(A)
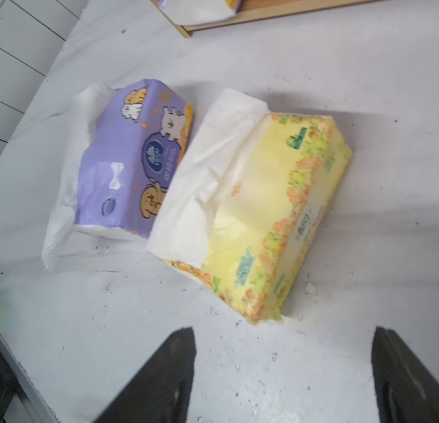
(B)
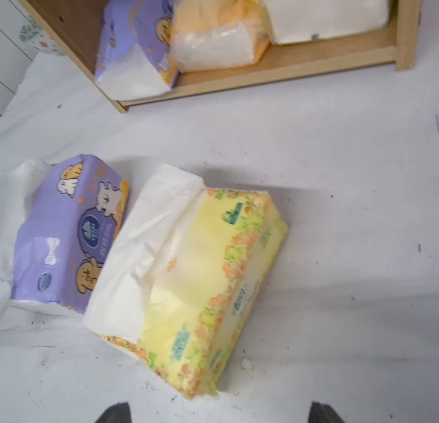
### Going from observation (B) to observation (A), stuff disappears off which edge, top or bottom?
Top.

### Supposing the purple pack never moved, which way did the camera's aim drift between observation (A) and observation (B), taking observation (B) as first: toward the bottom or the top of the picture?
The bottom.

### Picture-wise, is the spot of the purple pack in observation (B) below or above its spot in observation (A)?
Below.

